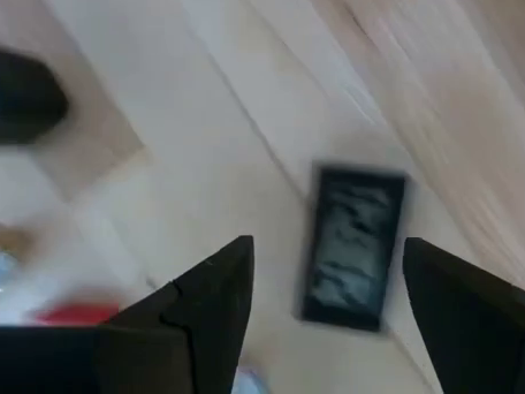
Quick one: is the small black display clock leftward of the tool tip?
=> no
Determine if the end effector, advanced 10 millimeters along its pointing direction, would still be short of the small black display clock.
=> yes
